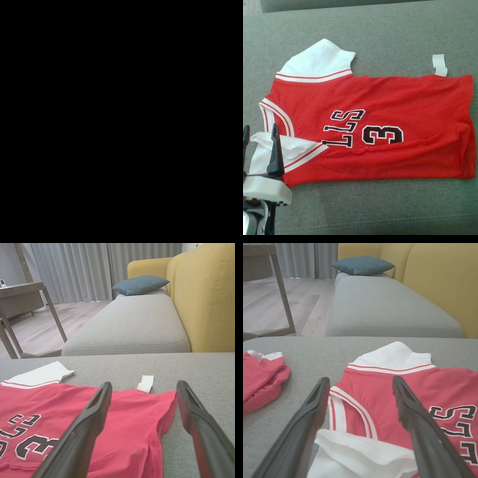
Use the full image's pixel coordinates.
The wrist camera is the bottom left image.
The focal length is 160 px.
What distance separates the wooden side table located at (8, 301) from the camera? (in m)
1.062 metres.

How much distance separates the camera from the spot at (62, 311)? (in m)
3.290 metres.

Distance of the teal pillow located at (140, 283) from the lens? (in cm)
165.7 centimetres.

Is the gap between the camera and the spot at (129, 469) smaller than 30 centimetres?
Yes.

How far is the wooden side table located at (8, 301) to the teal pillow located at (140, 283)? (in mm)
1141 millimetres.

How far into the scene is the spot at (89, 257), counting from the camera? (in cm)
352.0 centimetres.

